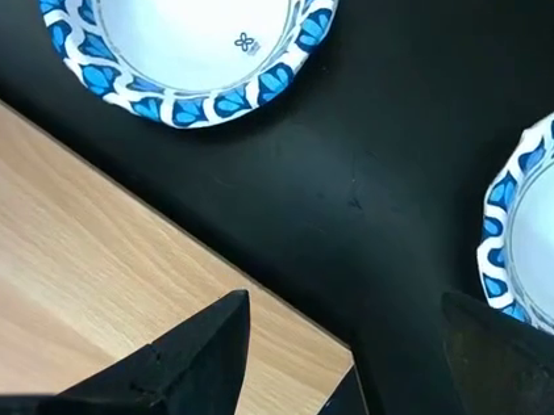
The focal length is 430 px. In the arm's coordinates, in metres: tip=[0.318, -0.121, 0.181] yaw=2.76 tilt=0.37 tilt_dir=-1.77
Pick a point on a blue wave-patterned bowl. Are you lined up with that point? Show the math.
Blue wave-patterned bowl: at (186, 58)
Spot straight below the gripper: (342, 266)
Offset right in the picture ≈ -0.105 m
Offset up in the picture ≈ 0.142 m
Picture right, in the arm's axes = (cos(yaw), sin(yaw)) = (cos(2.76), sin(2.76)) = (-0.928, 0.372)
Picture up, in the arm's axes = (-sin(yaw), cos(yaw)) = (-0.372, -0.928)
Move = offset right × picture right + offset up × picture up = -0.105 × (-0.928, 0.372) + 0.142 × (-0.372, -0.928) = (0.045, -0.171) m
New position = tip + move = (0.318, -0.121) + (0.045, -0.171) = (0.363, -0.292) m
Length of the move = √(0.045² + (-0.171)²) = 0.177 m
Lined up (within 0.02 m)? 0.177 ≥ 0.02, so no
